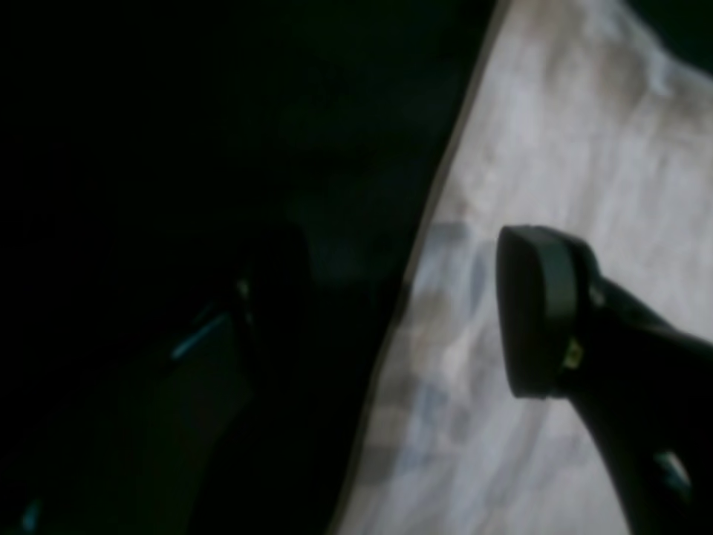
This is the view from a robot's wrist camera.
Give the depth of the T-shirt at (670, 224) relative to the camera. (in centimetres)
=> 14.1 centimetres
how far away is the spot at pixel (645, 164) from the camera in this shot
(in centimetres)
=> 13.7 centimetres
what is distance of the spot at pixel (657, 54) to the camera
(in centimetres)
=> 13.1 centimetres
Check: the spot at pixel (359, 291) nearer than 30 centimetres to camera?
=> yes
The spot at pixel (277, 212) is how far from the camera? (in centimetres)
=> 12.8 centimetres
